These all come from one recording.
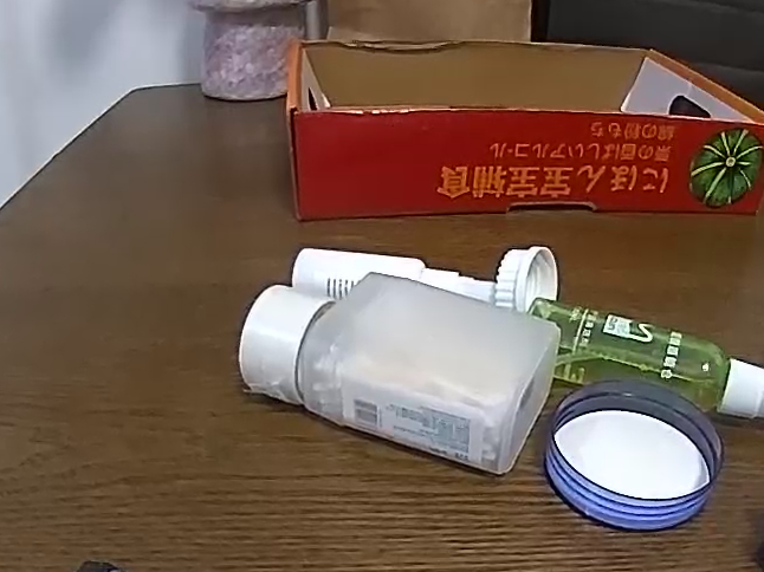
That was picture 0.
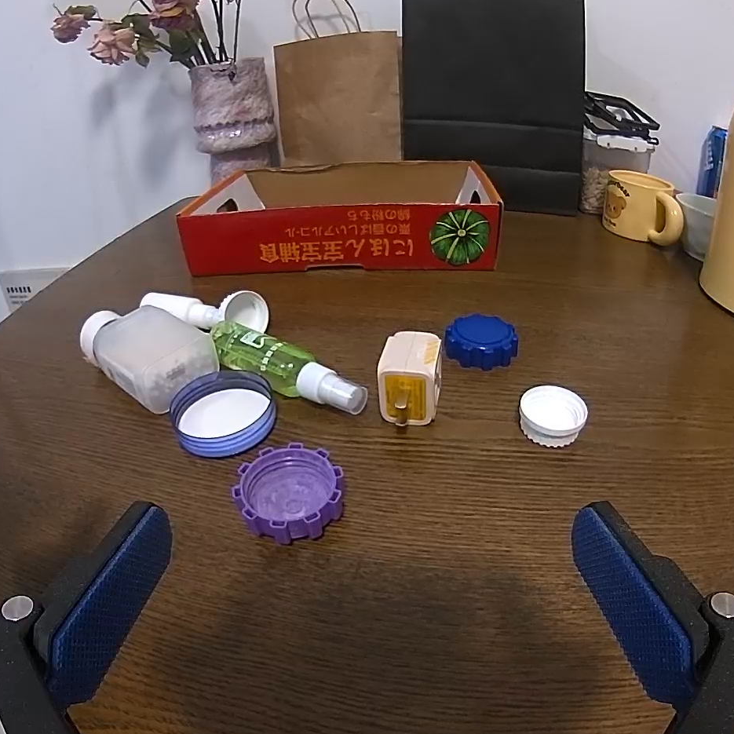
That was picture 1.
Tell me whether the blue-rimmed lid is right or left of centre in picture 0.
right

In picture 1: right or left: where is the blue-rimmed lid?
left

